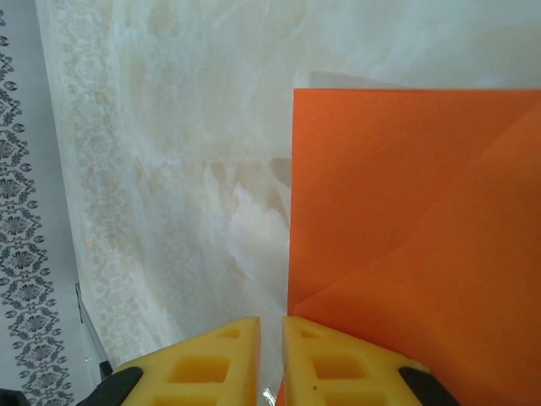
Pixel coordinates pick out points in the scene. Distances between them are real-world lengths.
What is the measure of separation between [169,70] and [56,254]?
1.769 feet

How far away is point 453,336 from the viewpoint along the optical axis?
2.38 inches

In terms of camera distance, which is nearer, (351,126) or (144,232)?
(351,126)

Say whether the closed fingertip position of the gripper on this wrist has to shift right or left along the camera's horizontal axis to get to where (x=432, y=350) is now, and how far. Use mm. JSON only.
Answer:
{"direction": "right", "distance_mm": 31}

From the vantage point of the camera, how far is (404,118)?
5.9 cm

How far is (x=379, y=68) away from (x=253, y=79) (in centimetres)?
4.2

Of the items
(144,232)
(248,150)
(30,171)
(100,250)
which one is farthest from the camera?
(30,171)

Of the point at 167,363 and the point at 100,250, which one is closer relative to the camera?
the point at 167,363

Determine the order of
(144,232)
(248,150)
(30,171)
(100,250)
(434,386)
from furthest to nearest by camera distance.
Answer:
(30,171) → (100,250) → (144,232) → (248,150) → (434,386)

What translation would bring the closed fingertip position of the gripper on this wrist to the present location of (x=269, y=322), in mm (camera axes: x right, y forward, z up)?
(-1, 17, -3)

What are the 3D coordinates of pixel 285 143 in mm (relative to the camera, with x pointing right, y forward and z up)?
(4, 90, 17)

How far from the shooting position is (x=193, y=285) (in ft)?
0.514

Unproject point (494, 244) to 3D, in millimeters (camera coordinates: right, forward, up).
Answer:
(36, 52, -6)

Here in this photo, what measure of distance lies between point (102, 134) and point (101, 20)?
0.079m

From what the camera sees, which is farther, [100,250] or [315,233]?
[100,250]

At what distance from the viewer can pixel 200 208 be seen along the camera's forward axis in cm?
13.7

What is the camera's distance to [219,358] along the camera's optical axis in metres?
0.069

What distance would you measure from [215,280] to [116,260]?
18.3 centimetres

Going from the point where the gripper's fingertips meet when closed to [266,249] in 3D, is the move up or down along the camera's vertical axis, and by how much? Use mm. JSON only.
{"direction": "up", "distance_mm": 22}

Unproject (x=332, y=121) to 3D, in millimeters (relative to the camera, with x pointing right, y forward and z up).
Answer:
(13, 72, 18)

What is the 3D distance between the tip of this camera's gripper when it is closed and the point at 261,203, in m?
0.038

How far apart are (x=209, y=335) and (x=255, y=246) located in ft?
0.124

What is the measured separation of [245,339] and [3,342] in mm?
670

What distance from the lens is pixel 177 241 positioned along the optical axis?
165 mm

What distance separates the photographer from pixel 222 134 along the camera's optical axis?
115mm

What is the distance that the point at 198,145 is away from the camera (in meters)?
0.130

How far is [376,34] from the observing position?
0.213 ft
